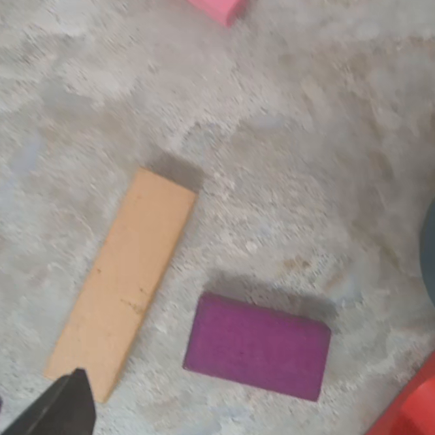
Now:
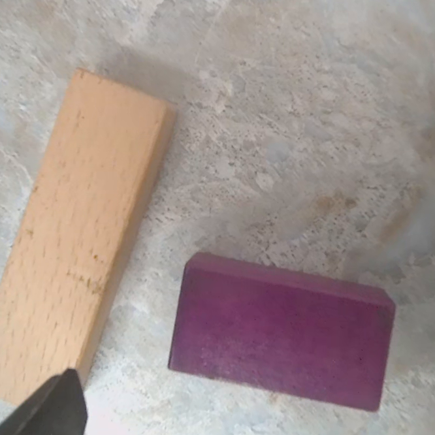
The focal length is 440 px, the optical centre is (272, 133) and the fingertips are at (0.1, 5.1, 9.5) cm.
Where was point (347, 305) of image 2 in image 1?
[301, 331]
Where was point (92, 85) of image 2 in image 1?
[147, 177]
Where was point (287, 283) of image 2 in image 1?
[263, 315]
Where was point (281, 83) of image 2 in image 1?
[265, 184]
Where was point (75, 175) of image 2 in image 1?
[132, 234]
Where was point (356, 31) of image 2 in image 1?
[314, 155]
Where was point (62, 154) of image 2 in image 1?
[125, 220]
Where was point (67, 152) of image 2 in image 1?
[128, 219]
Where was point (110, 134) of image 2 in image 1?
[156, 209]
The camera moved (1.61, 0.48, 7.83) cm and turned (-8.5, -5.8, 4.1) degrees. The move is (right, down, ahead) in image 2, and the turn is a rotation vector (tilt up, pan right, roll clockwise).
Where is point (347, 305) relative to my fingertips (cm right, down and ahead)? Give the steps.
In image 1: (301, 331)
Lens distortion: small, but non-square pixels can throw off triangulation
Depth by eye ≈ 12.1 cm
Right of the camera ≈ 2.1 cm
Down from the camera ≈ 4.4 cm
Offset = (right, down, depth) − fingertips = (2.1, 4.4, 12.1) − (0.1, 5.1, 9.5) = (2.0, -0.7, 2.6) cm
If I closed now, would that point be between the fingertips? no
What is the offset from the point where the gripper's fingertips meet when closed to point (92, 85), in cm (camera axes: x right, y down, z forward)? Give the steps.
In image 1: (147, 177)
Lens distortion: small
Corrected for the turn = (147, 177) rotated by (8.5, 5.8, -4.1) degrees = (196, 118)
Shift in x = 196 − 92 = 104 px
Pixels from centre = 196 − 272 = -76 px
Depth = (focal length × move right − pixels from centre × move ahead) ÷ shift = (440 × 1.61 − (-76) × 7.83) ÷ 104 = (708.4 − (-595.08)) ÷ 104 = 1303.48 ÷ 104 = 12.5 cm
Right of the camera = (x − centre x) × depth ÷ focal length = (92 − 272) × 12.5 ÷ 440 = -5.1 cm
Down from the camera = (y − centre y) × depth ÷ focal length = (85 − 133) × 12.5 ÷ 440 = -1.4 cm
Offset = (right, down, depth) − fingertips = (-5.1, -1.4, 12.5) − (0.1, 5.1, 9.5) = (-5.2, -6.5, 3.0) cm
If I closed now, would that point be between the fingertips? no
